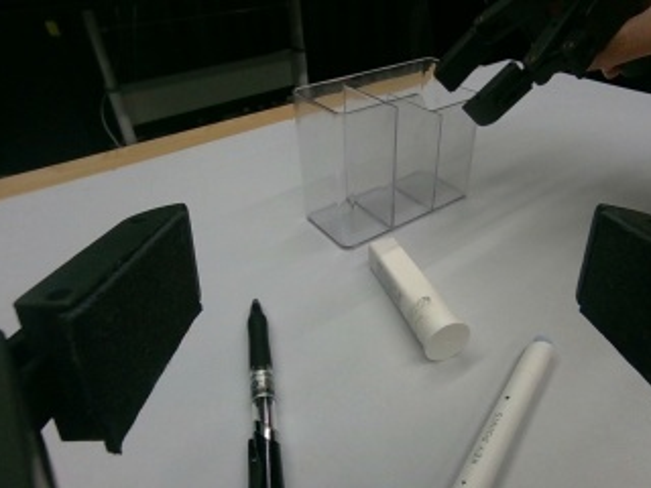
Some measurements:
will need to grip the white tube at pixel (x=440, y=330), how wide is it

About 2.3 cm

26 cm wide hole, the organizer pass or not
Yes or no?

Yes

Which has the larger distance to the camera, the organizer or the white tube at pixel (x=440, y=330)?

The organizer

How far do you reckon the black pen at pixel (x=263, y=448) is from the organizer at pixel (x=385, y=127)?

About 19.7 cm

